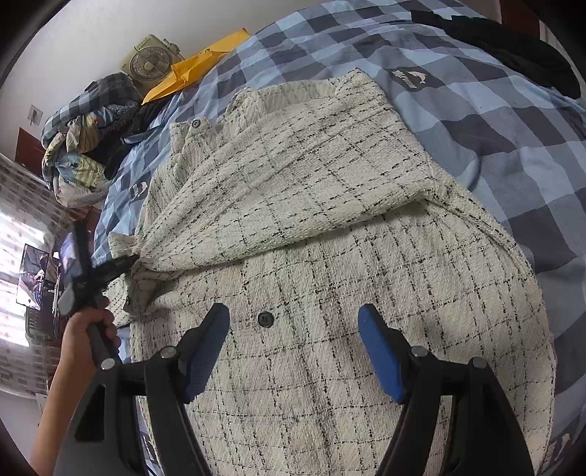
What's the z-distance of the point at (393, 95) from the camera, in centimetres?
22.2 cm
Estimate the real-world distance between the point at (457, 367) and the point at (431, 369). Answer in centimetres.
1.5 cm
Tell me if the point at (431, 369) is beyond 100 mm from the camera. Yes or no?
No
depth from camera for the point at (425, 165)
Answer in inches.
6.4 in
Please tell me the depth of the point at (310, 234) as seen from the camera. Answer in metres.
0.194 m
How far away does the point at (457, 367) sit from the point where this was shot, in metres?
0.062 m
